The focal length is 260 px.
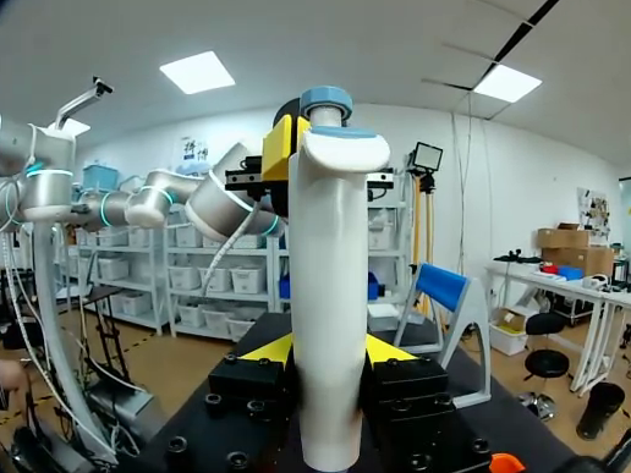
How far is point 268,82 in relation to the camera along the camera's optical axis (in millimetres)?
2277

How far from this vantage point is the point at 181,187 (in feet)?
2.405

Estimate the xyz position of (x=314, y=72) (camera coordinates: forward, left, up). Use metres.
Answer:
(2.124, 0.028, 1.575)

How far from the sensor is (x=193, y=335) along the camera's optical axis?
243.9 centimetres

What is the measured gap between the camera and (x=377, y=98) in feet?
8.384

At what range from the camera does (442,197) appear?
2.630 m

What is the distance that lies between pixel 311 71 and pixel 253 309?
93.85 inches

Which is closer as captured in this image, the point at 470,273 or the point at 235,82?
the point at 235,82

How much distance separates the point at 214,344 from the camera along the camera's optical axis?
2.278 metres

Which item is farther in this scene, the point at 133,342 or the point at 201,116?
the point at 201,116

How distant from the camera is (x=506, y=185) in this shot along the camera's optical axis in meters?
2.568

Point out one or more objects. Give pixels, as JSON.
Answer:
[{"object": "pipette", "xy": [325, 264]}]

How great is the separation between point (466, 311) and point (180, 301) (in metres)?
2.966

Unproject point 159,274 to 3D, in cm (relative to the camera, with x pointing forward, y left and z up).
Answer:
(263.7, 185.4, -43.3)

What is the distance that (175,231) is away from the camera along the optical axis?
254.0cm

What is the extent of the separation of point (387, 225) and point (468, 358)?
1.592m

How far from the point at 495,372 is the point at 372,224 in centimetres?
164.8

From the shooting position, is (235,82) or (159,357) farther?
(235,82)
